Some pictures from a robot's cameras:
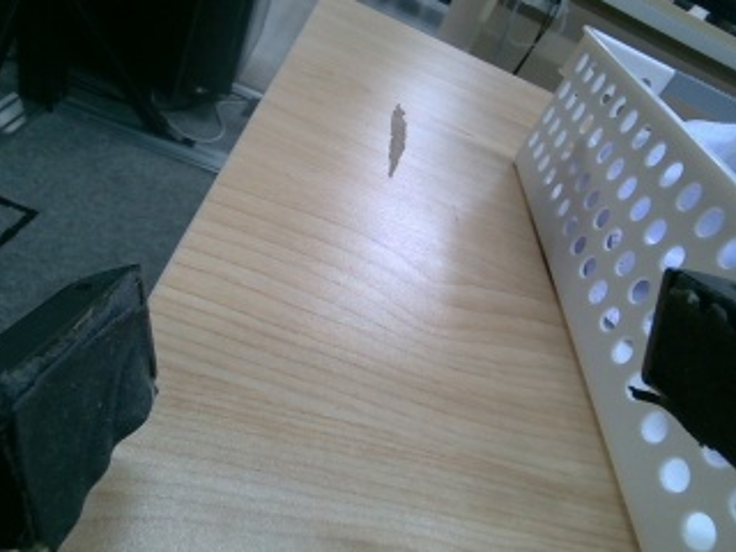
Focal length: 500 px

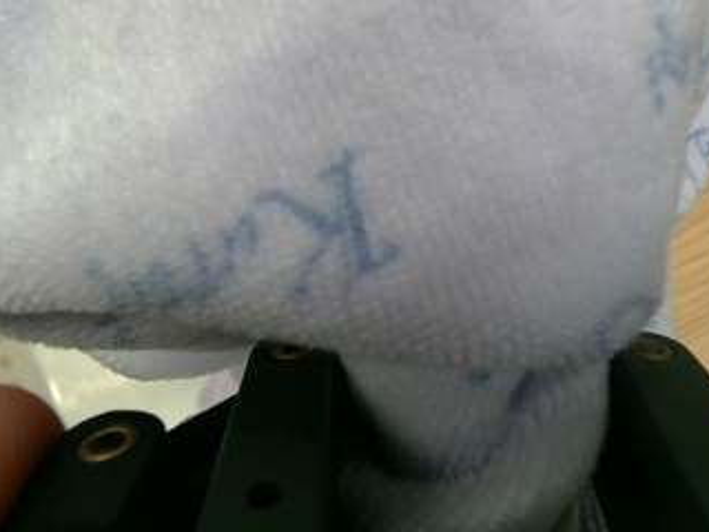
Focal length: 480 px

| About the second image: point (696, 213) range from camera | 25.7 cm |
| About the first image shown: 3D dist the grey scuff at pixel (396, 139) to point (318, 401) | 17.8 cm |
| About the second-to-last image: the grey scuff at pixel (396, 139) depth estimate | 27.0 cm |
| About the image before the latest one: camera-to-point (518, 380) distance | 17.3 cm |
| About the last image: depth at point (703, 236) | 25.3 cm |
